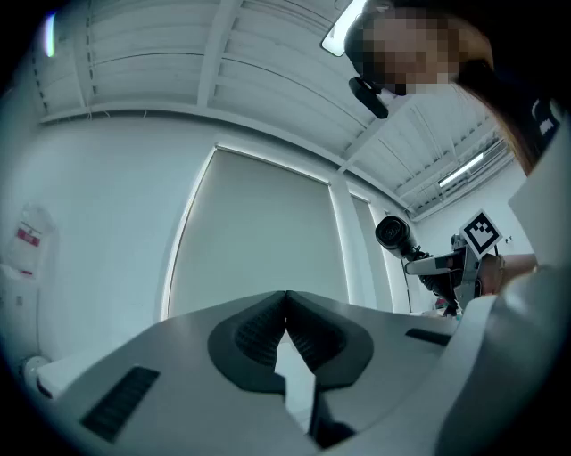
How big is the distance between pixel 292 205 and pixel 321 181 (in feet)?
2.627

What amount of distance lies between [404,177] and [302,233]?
2996 millimetres

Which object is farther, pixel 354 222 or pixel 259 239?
pixel 354 222

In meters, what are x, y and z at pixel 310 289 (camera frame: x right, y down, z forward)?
(0.228, 0.574, 1.156)

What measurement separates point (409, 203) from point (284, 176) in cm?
380.8

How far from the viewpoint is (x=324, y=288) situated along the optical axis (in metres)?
1.230

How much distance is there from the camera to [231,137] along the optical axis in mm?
1255

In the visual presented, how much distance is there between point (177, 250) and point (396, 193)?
4.182 metres

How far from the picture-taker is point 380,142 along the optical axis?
1712mm

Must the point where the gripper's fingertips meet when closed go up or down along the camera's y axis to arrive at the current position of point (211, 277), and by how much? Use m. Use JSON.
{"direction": "down", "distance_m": 0.293}

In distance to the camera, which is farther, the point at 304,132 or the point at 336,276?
the point at 304,132

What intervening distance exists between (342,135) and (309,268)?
73.56 inches

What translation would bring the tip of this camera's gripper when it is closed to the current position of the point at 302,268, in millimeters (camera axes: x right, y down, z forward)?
(139, 327, 1093)

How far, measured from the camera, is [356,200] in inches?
91.74

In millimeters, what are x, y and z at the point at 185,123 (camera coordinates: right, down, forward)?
(-1093, -1133, 1035)

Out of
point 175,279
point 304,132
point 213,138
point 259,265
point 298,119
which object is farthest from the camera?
point 304,132

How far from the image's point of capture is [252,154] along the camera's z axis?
1478mm

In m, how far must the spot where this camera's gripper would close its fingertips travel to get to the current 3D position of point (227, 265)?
0.941

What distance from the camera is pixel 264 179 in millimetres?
1439

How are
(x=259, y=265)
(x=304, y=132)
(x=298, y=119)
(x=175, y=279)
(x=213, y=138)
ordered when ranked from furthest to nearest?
(x=304, y=132) → (x=298, y=119) → (x=213, y=138) → (x=259, y=265) → (x=175, y=279)

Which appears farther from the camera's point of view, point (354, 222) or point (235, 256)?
point (354, 222)

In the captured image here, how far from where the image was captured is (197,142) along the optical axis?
1026 mm

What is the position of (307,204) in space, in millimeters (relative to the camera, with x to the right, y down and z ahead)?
(257, -278, 1594)

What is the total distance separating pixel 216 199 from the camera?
1077 millimetres

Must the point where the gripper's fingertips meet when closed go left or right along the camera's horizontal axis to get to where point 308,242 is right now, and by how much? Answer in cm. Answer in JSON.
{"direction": "right", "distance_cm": 22.1}

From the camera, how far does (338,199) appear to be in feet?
5.974

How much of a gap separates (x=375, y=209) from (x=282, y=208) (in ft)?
7.099
